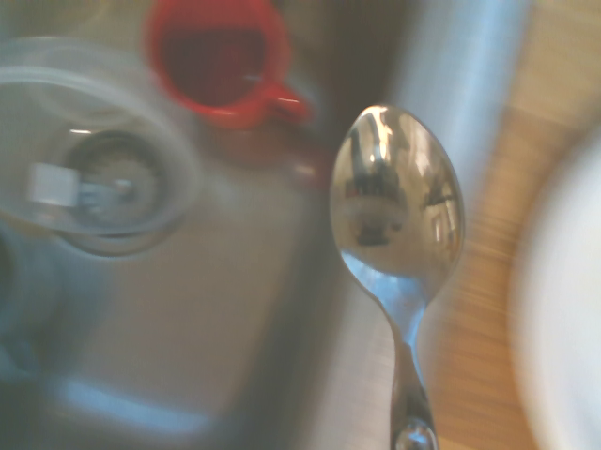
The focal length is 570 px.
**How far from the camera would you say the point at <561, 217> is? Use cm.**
About 22.4cm.

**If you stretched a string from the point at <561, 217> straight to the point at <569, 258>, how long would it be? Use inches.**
About 0.6in.

